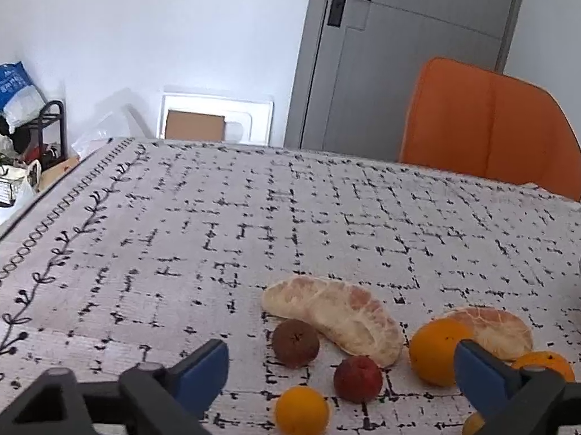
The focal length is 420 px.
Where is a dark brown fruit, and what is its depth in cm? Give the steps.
Pixel: (296, 343)
Opposite edges: (272, 333), (316, 355)
Size in pixels = √((316 − 272)² + (355 − 333)²) = 49 px
Real size ≈ 2.6 cm
Depth = focal length × real size / size in pixels = 420 × 2.6 / 49 = 22.3 cm
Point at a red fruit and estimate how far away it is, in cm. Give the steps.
Pixel: (357, 379)
Opposite edges: (333, 380), (383, 380)
Size in pixels = 383 − 333 = 50 px
Real size ≈ 2.5 cm
Depth = focal length × real size / size in pixels = 420 × 2.5 / 50 = 21.0 cm
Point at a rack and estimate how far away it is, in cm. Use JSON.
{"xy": [4, 140], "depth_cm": 129.7}
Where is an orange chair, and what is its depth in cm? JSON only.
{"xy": [492, 128], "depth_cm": 84.0}
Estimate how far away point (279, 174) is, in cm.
44.2
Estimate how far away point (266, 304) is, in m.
0.247
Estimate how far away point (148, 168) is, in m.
0.396
